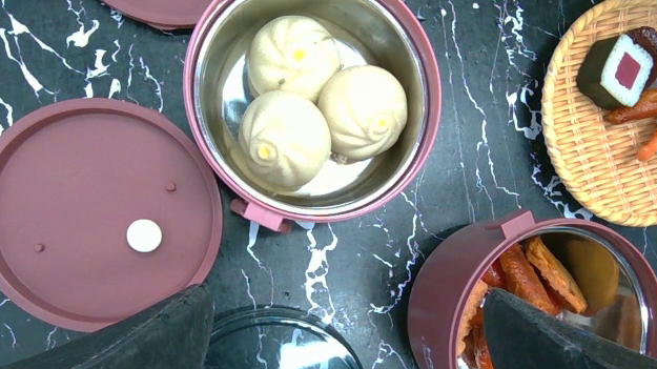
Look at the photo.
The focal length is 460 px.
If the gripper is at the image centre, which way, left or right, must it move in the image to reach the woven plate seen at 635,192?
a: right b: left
a
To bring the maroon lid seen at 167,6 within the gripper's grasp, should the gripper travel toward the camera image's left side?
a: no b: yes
b
